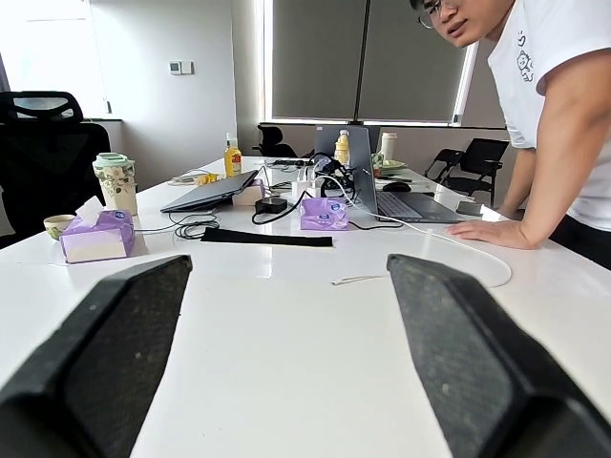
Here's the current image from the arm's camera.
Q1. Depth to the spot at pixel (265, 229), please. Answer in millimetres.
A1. Around 694mm.

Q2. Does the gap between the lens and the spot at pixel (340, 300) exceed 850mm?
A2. No.

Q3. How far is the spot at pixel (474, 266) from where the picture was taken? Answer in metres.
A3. Around 0.538m.

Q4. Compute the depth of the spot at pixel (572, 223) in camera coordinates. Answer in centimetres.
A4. Around 77.2cm.

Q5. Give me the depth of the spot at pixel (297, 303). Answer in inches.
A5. Around 16.3in.

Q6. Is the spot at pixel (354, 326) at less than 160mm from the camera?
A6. No.

